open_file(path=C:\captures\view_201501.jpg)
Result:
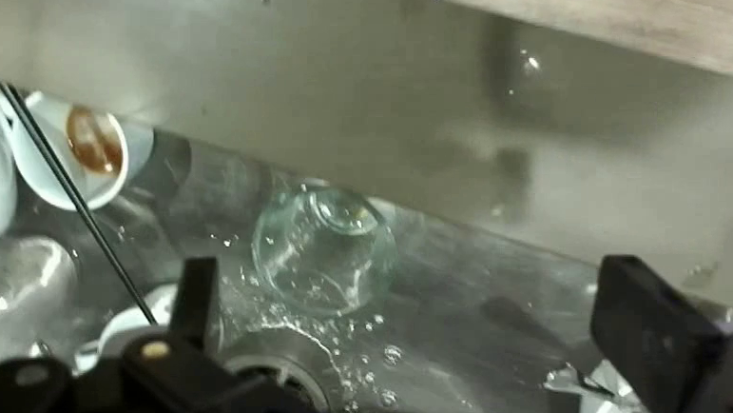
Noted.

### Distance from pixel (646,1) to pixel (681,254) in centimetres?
Approx. 101.4 cm.

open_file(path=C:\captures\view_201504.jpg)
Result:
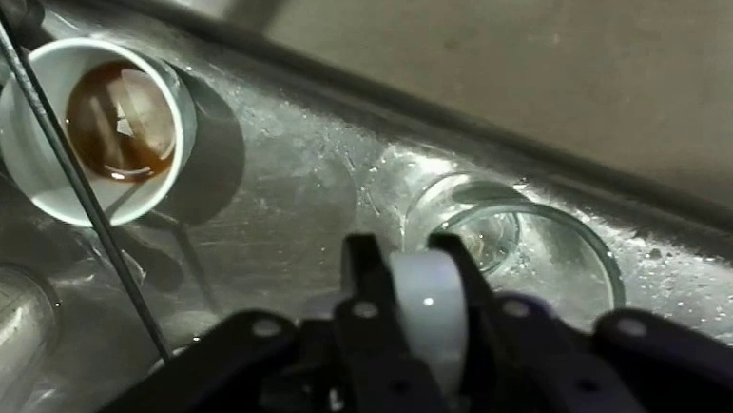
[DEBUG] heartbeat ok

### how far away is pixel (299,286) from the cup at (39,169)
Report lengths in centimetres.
Approx. 15.9 cm.

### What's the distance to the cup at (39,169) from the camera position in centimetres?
Approx. 31.6 cm.

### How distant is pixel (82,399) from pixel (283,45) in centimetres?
Approx. 31.4 cm.

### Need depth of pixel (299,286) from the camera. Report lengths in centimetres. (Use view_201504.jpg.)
Approx. 40.3 cm.

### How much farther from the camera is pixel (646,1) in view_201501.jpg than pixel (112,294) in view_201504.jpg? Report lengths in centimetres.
82.0 cm.

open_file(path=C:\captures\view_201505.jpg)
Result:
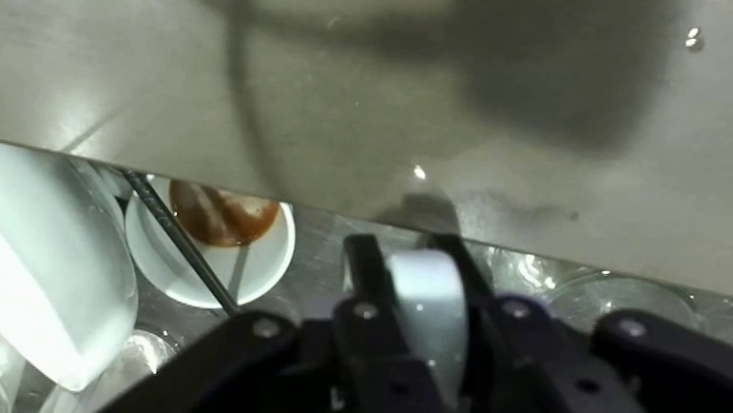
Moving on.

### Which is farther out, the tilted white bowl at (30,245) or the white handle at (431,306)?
The tilted white bowl.

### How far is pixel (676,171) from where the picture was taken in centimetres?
Approx. 23.0 cm.

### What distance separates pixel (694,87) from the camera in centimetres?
Approx. 22.1 cm.

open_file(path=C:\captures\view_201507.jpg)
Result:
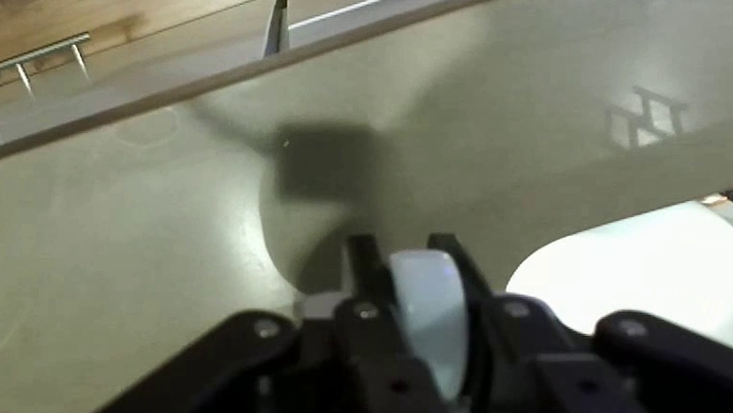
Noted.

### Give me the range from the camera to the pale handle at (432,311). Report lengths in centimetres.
Approx. 14.1 cm.

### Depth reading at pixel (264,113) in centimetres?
Approx. 24.8 cm.

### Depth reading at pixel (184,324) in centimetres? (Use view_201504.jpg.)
Approx. 40.6 cm.

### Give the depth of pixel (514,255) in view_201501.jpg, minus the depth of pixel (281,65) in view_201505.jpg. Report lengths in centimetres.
31.5 cm.

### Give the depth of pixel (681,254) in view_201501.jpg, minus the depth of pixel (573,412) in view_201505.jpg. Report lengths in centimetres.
22.9 cm.

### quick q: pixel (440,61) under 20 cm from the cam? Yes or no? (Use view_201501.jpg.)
No.

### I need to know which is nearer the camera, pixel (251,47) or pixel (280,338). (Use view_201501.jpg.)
Pixel (251,47).

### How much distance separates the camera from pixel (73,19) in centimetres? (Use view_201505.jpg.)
Approx. 20.2 cm.

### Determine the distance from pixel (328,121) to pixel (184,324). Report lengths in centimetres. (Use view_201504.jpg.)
Approx. 14.8 cm.

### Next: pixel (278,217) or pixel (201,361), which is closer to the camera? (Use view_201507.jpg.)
Pixel (201,361).

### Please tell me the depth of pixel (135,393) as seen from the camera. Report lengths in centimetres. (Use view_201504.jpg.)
Approx. 10.0 cm.

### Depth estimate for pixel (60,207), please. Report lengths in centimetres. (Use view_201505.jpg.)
Approx. 28.9 cm.

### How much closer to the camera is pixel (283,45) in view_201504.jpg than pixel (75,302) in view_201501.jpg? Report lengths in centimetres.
38.9 cm.

